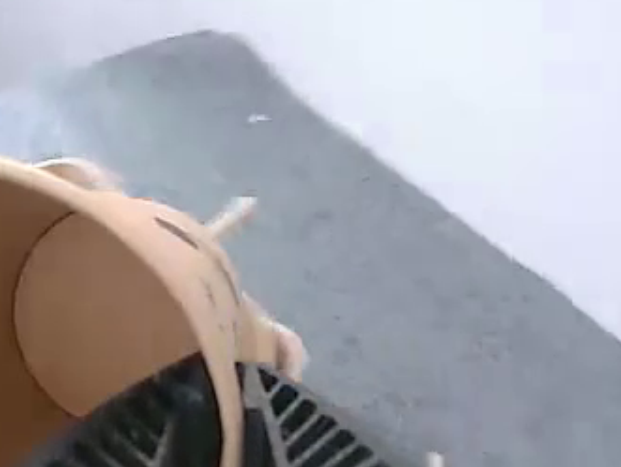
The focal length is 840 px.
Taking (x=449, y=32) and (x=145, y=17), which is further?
(x=145, y=17)

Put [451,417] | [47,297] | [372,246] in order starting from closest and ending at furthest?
[47,297] → [451,417] → [372,246]

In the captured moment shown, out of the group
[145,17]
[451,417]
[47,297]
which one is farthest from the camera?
[145,17]

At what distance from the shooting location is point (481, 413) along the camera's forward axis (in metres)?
0.480

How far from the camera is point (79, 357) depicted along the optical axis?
0.188m

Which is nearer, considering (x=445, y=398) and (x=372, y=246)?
(x=445, y=398)

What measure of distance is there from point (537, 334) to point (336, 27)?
26.2 centimetres

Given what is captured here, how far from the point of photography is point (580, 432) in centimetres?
47.9

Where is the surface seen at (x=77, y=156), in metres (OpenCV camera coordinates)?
(-0.168, -0.055, 0.605)

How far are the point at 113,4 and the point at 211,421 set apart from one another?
810 mm

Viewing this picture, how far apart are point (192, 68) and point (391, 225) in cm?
22.8

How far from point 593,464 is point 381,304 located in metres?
0.149

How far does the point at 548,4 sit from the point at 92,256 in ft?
1.208

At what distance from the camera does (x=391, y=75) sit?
59.4cm

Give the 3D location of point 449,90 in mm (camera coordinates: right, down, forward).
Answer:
(92, -94, 559)

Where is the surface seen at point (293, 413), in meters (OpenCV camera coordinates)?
(-0.002, 0.024, 0.114)

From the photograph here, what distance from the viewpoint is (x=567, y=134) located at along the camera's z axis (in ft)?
1.646

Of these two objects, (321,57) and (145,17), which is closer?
(321,57)

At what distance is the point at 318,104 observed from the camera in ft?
2.198

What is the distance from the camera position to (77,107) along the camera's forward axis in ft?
2.127

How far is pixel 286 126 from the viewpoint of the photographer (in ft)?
2.143

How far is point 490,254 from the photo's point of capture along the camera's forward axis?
573mm
